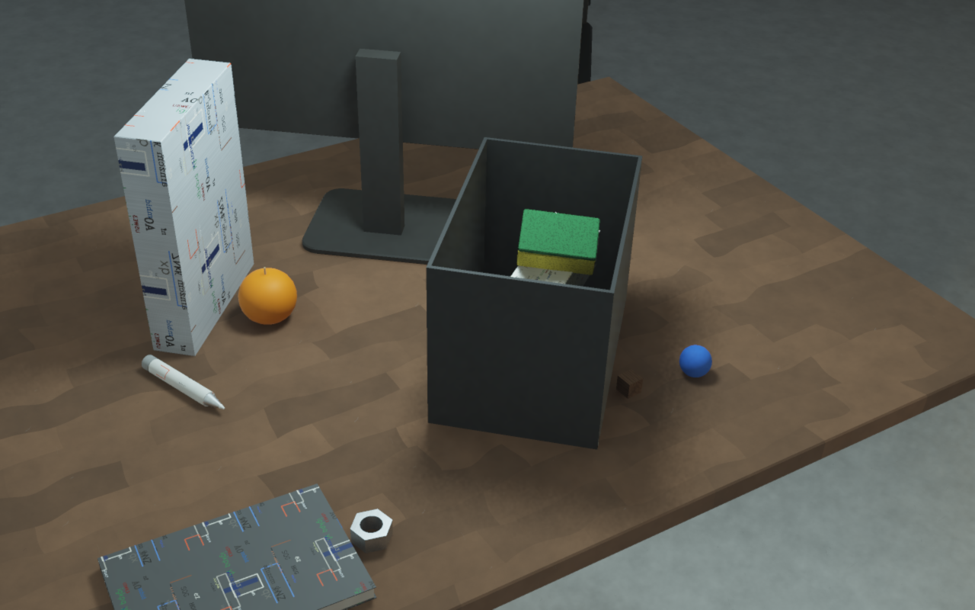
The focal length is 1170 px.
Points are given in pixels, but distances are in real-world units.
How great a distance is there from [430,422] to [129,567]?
375mm

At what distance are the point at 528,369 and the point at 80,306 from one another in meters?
0.64

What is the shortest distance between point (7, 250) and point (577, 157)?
0.81 meters

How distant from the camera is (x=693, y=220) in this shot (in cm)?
174.1

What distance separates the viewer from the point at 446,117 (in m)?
1.58

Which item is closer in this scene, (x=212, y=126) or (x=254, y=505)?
(x=254, y=505)

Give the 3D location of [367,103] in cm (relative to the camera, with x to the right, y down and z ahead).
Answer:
(-16.0, -26.9, 155.5)

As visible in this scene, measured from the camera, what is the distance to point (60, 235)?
65.74 inches

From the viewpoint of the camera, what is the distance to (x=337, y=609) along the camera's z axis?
1.14 m

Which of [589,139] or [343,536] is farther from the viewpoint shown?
[589,139]

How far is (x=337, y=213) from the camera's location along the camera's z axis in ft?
5.62

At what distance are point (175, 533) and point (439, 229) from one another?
647 mm

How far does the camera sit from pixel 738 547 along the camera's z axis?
228.0 centimetres

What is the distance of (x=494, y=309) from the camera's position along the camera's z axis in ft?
4.10

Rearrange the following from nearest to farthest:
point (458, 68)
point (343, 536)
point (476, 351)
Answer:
1. point (343, 536)
2. point (476, 351)
3. point (458, 68)

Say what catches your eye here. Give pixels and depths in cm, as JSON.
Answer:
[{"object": "book", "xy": [245, 562], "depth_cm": 116.7}, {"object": "box", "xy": [187, 203], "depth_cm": 136.9}]

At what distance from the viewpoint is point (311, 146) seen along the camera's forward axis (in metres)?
3.55

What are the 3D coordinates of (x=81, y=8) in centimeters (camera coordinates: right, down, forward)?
(-152.3, -111.2, 437.0)
